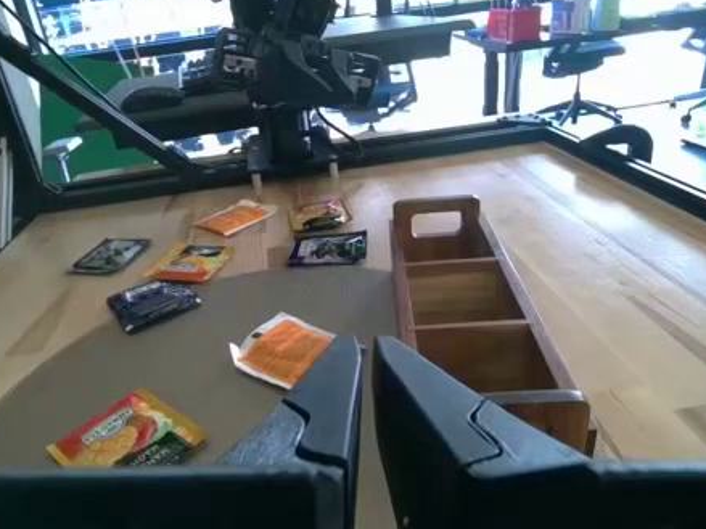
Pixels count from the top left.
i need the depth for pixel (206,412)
321 millimetres.
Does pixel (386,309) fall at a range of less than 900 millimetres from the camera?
Yes.
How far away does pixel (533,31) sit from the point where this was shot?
2403 millimetres.
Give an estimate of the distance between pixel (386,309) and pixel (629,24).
2509 millimetres.
